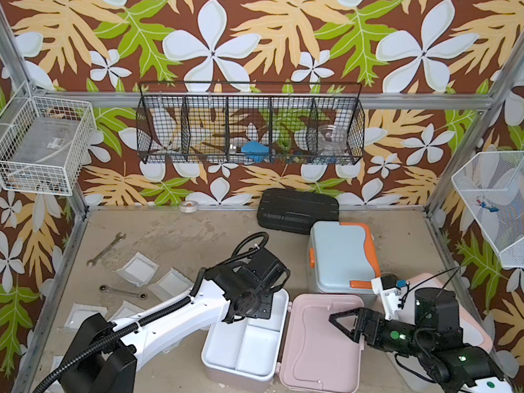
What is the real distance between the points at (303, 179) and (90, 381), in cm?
90.3
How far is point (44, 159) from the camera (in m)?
0.828
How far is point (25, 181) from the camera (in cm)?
79.8
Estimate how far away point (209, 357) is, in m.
0.799
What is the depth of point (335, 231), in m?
0.967
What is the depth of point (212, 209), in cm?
125.6
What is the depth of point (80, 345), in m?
0.473
